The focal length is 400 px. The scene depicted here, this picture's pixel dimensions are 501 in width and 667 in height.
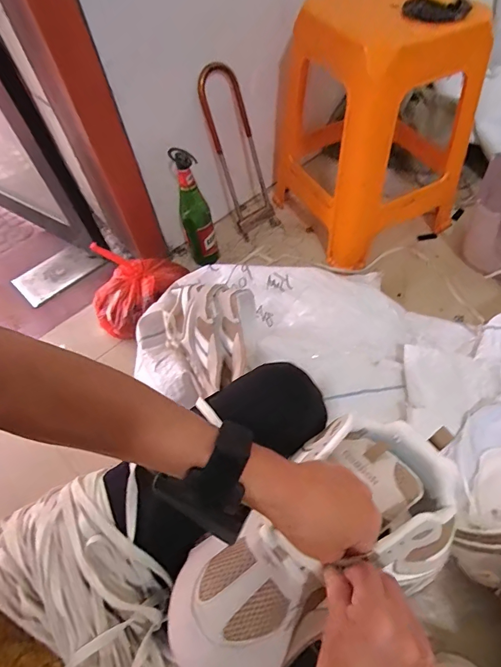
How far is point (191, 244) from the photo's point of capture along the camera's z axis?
0.994m

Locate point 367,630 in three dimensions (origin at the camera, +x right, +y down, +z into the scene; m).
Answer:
(0.073, 0.183, 0.234)

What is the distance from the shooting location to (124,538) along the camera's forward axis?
34.0cm

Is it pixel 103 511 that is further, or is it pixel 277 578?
pixel 103 511

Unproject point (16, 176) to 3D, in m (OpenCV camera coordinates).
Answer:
(-0.637, -0.430, 1.155)

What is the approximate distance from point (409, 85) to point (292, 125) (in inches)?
15.18

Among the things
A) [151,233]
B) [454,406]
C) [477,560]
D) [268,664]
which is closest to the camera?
[268,664]

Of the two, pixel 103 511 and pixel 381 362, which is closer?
pixel 103 511

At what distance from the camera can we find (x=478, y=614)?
0.570 meters

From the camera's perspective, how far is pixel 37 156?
3.474ft

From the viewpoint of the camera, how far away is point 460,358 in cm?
76.1

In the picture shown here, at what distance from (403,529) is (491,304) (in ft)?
2.535

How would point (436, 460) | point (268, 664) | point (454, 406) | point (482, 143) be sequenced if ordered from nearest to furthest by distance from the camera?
point (268, 664) → point (436, 460) → point (454, 406) → point (482, 143)

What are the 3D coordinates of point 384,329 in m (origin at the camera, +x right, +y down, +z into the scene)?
(0.272, -0.007, 0.775)

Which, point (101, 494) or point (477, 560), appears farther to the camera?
point (477, 560)

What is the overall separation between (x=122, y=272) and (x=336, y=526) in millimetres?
752

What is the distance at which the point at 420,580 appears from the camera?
0.324 m

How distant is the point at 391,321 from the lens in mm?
792

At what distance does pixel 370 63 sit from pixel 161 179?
64.5cm

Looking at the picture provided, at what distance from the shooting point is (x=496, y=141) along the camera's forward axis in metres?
1.062

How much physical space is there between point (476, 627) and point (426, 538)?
1.441 feet

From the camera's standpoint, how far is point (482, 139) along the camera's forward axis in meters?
1.067

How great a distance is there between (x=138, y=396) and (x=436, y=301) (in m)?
0.850
